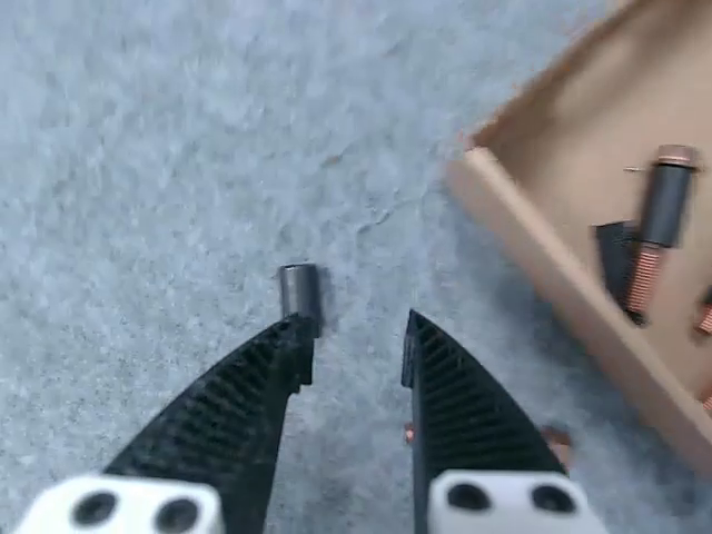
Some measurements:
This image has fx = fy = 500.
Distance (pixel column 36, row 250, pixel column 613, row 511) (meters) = 0.294
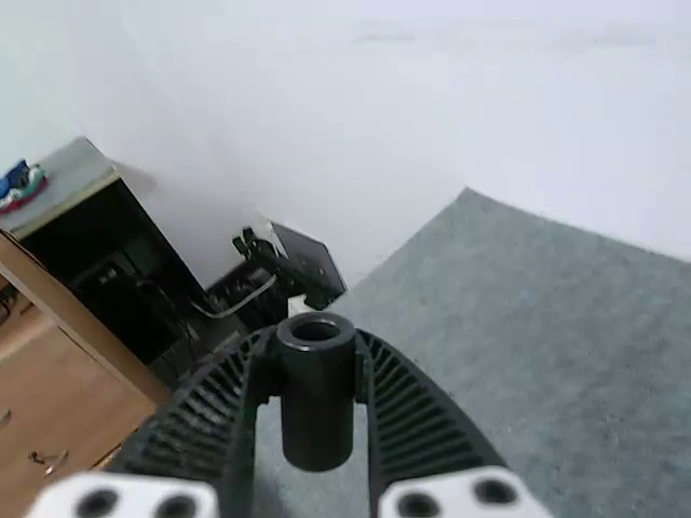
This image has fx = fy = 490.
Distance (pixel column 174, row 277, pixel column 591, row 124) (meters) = 1.327
